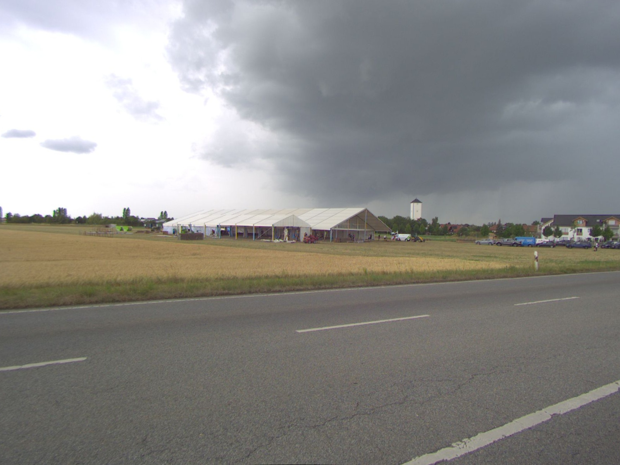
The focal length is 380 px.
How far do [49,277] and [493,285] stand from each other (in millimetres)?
13682

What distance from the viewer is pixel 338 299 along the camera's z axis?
8890mm

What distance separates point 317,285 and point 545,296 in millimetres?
5989

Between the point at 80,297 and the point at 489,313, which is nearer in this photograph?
the point at 489,313

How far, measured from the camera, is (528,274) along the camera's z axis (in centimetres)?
1609

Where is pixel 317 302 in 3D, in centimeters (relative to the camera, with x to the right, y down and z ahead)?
(16, 151, 861)

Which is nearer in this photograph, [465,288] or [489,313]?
[489,313]

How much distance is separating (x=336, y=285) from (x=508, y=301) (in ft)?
14.8

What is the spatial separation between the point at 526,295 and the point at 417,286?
283 centimetres

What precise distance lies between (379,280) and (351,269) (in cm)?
400

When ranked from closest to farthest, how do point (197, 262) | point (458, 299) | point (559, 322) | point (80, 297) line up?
point (559, 322), point (80, 297), point (458, 299), point (197, 262)

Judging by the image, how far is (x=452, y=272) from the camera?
1498 cm

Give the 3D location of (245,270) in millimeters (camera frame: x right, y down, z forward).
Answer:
(-2452, 1381, 14347)

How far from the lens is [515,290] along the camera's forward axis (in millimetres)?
11263

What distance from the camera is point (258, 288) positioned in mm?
10353

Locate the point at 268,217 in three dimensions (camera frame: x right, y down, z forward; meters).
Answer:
(-8.23, -2.74, 75.03)

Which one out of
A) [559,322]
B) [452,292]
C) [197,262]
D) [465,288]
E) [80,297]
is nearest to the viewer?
[559,322]

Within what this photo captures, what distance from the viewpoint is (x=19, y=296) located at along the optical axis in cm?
777

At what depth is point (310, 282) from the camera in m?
11.4

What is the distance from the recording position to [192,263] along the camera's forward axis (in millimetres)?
16583

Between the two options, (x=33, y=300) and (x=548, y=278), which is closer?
(x=33, y=300)

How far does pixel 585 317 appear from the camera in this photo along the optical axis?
7.57 m

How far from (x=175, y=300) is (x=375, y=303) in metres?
4.44
